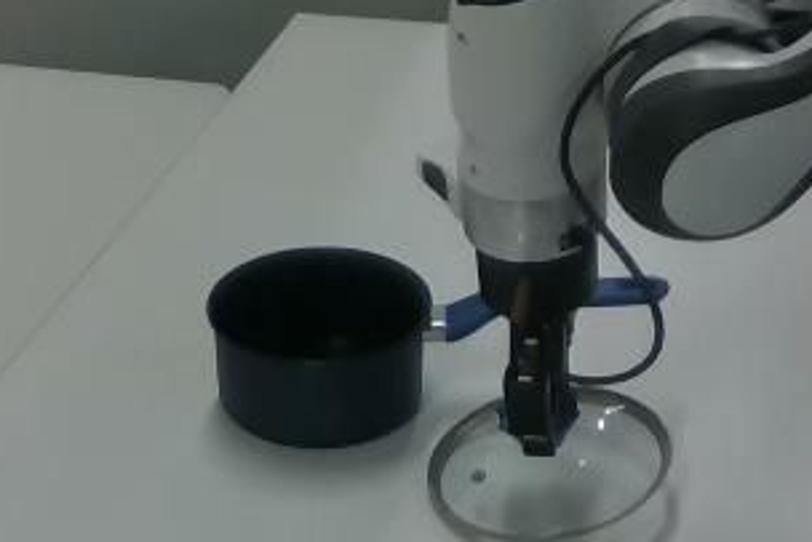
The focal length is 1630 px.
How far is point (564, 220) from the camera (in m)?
0.953
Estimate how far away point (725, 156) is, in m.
0.815
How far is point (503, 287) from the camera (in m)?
1.006
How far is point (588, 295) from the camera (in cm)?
101.6
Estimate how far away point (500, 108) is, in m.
0.900
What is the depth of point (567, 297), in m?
1.004
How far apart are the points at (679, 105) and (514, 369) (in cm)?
27.5
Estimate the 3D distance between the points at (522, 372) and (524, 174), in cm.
14.1
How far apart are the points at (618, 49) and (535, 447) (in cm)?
29.5
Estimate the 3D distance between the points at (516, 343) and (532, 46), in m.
0.218
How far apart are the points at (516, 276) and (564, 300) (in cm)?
3.6
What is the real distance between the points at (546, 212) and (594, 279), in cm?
8.9
